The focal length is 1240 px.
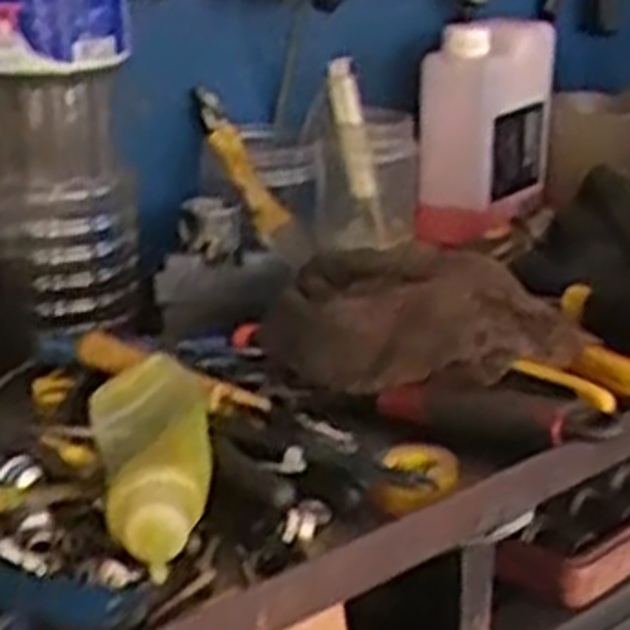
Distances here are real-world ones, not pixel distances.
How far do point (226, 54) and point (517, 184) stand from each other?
272 mm

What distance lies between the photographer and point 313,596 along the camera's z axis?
509 millimetres

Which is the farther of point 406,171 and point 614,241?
point 406,171

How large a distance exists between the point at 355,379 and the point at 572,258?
214 mm

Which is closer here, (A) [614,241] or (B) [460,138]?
(A) [614,241]

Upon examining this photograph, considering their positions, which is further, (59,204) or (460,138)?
(460,138)

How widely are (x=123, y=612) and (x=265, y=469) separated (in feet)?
0.423

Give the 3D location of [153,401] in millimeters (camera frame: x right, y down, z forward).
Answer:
(-81, 43, 627)

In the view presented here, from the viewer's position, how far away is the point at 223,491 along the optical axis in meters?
0.573

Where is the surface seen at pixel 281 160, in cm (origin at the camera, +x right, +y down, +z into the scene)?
(-2.4, -11.1, 89.8)

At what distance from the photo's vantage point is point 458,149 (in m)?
0.998

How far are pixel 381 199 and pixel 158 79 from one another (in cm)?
18.6

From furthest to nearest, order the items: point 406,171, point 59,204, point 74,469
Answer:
point 406,171 > point 59,204 > point 74,469

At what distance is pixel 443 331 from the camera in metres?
0.664

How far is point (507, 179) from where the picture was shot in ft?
3.335

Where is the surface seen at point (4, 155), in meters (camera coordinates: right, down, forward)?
(-0.179, -0.092, 0.726)

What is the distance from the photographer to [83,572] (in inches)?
20.19

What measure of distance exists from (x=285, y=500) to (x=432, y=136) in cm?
51.9

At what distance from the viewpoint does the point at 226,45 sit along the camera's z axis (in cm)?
91.7

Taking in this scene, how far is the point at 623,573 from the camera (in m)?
0.725

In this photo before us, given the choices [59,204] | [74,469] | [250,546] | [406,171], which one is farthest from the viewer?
[406,171]

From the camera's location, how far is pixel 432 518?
21.87 inches

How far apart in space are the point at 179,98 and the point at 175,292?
16.0cm
